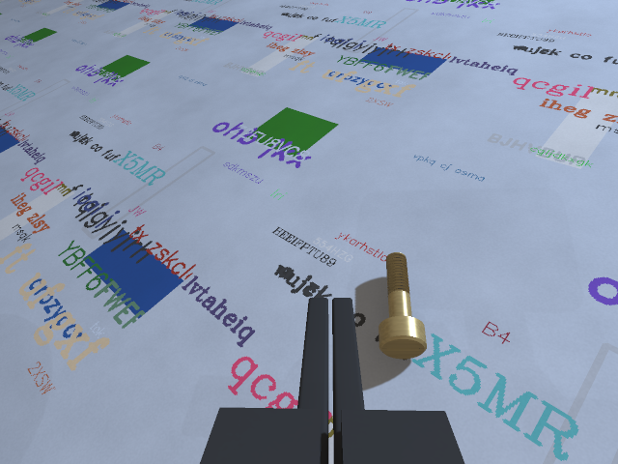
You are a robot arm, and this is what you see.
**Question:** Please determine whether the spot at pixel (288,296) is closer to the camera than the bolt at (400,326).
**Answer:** No.

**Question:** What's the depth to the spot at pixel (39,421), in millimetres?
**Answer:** 147 millimetres.

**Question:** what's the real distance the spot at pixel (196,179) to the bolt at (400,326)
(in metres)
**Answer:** 0.150 metres.

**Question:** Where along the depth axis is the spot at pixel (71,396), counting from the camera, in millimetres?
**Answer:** 151 millimetres.

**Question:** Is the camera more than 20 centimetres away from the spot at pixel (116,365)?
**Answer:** No.

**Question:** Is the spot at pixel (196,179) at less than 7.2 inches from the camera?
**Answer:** No.

